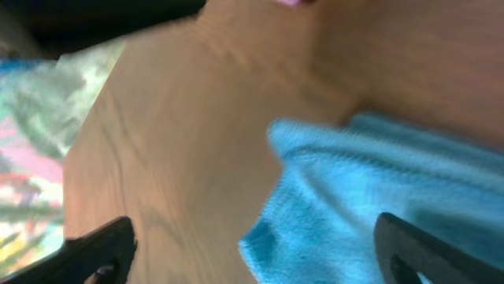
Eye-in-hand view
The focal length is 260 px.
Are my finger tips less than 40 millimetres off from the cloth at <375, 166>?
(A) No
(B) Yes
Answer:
(A)
